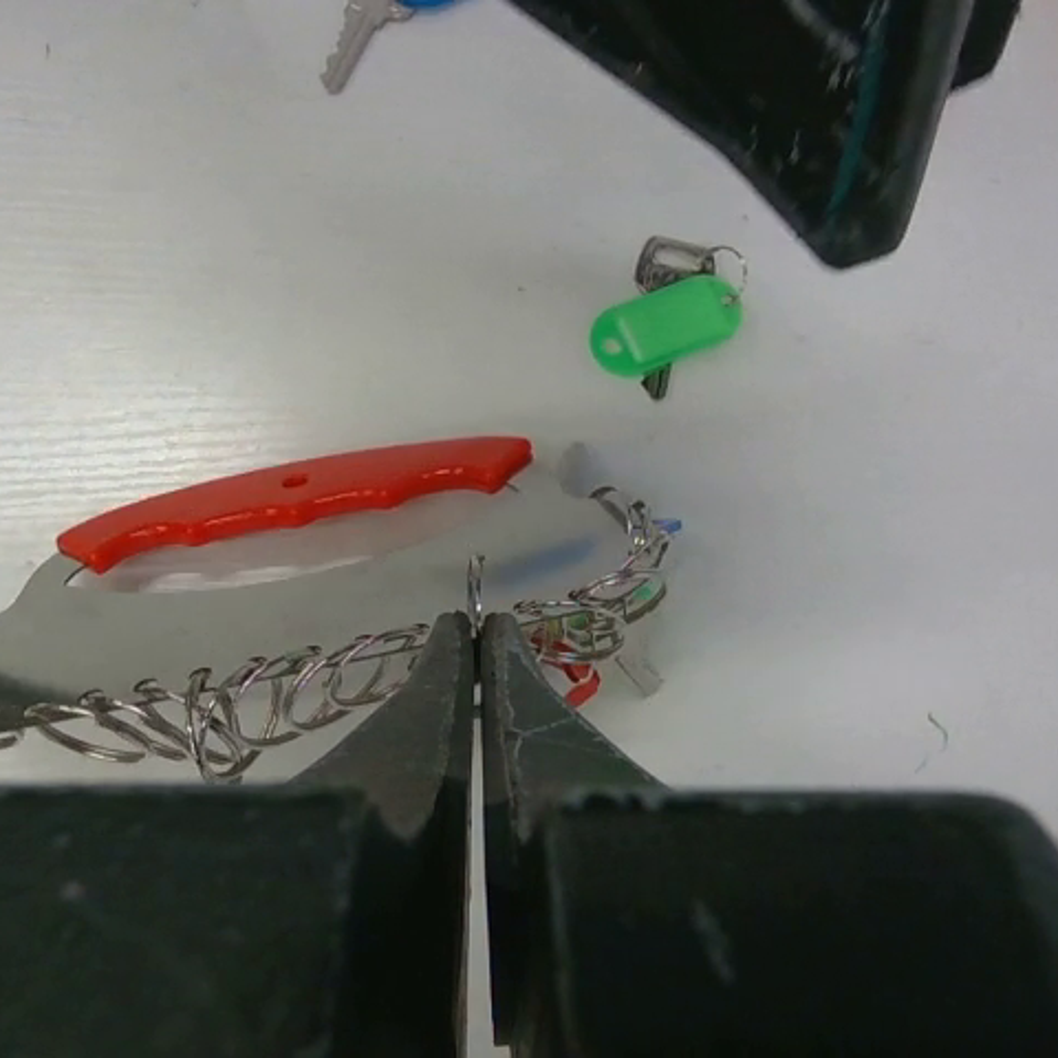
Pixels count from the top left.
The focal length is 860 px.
Input: Estimate how far from the lens the green-tagged key is. Round it.
Output: 25 cm
Input: Edge to edge, how wide is the green-tagged key? Round it.
Output: 2 cm
Input: What is the real-world size of the green-tagged key at its longest? Round it.
Output: 5 cm
